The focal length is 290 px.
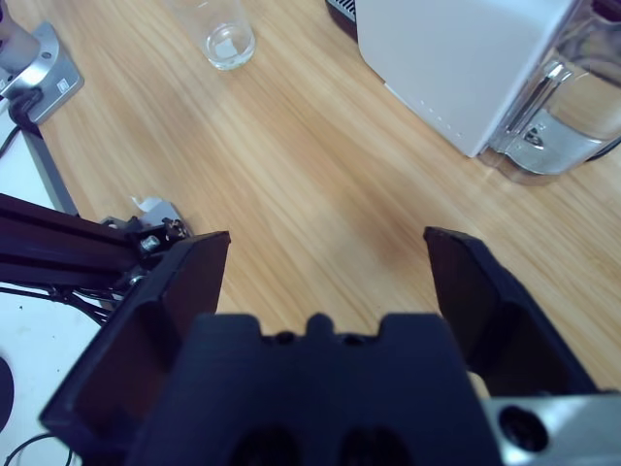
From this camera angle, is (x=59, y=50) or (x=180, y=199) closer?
(x=180, y=199)

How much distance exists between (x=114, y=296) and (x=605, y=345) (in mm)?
432

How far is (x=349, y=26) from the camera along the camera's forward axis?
0.329 metres

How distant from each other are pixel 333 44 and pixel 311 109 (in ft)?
0.283

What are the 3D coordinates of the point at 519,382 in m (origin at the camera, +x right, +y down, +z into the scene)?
(0.049, 0.033, 0.070)

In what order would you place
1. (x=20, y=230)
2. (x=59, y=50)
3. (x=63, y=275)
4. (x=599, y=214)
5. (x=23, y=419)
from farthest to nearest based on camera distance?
(x=59, y=50) > (x=23, y=419) > (x=599, y=214) > (x=63, y=275) > (x=20, y=230)

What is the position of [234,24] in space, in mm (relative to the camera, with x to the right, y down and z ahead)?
(-97, -256, 330)

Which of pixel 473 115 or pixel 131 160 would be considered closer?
pixel 473 115

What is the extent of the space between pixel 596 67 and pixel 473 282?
0.159m

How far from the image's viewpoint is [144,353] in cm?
7.2

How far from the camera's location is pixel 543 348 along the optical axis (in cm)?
6.3

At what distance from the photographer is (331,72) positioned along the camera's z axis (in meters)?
0.329

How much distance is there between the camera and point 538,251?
0.253 meters

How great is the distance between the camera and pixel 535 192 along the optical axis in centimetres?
26.3

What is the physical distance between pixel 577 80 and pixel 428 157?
132 mm

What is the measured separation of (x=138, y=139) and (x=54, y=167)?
0.447ft

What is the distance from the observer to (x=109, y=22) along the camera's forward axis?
42.1 cm

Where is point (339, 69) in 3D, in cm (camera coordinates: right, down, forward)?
(2.3, -20.2, 32.8)

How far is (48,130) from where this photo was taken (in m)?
0.401

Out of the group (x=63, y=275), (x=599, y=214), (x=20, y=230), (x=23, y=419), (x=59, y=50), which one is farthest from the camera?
(x=59, y=50)

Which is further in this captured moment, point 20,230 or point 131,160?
point 131,160

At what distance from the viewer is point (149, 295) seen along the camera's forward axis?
0.243 ft

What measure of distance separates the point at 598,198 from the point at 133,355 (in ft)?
1.156
